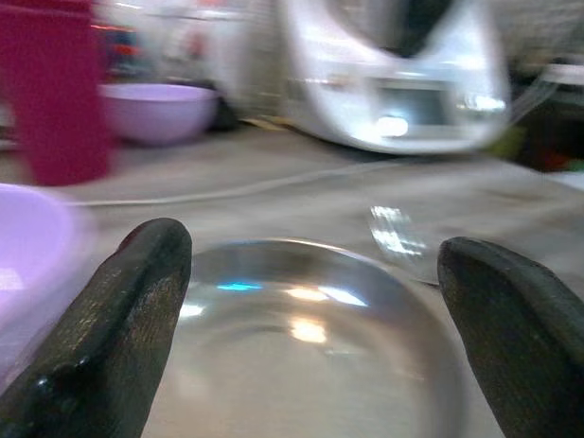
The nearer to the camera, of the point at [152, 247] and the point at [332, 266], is the point at [152, 247].
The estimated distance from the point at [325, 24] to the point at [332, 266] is 39.9 centimetres.
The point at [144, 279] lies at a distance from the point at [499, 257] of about 7.1 centimetres.
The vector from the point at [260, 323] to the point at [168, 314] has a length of 11.3 centimetres.
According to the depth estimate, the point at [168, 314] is 8.5 centimetres from the camera.
